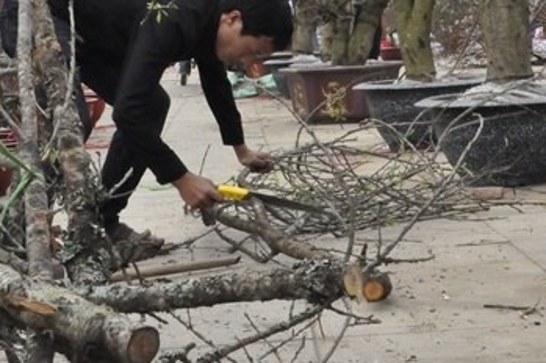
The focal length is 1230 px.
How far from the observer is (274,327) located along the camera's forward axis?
11.7 ft

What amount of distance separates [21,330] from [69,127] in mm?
750

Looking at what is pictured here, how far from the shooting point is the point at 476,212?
7.12 metres

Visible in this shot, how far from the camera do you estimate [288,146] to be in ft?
37.7

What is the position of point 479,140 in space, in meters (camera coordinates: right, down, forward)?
(1.33, -0.27, 7.88)

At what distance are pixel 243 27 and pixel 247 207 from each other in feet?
2.37

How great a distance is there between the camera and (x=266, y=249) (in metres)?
5.84

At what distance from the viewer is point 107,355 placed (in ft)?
8.06

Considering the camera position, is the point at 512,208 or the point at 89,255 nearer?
the point at 89,255

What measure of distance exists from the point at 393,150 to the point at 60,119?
5.94 meters

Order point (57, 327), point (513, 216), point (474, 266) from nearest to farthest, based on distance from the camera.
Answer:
1. point (57, 327)
2. point (474, 266)
3. point (513, 216)

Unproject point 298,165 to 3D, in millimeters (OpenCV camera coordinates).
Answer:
(118, -78, 5779)

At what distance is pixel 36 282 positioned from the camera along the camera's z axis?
257 centimetres

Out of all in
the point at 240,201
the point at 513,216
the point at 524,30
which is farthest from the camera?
the point at 524,30

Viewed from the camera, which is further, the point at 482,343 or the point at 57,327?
the point at 482,343

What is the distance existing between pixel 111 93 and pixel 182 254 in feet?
3.80

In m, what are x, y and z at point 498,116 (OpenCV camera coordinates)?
(1.35, -0.39, 7.31)

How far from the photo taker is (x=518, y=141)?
783cm

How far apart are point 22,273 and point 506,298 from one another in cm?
261

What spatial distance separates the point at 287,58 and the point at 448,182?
1633 cm

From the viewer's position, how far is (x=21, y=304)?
2.48 m

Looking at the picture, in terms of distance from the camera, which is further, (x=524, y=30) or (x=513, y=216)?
(x=524, y=30)

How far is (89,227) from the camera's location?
3.35 metres
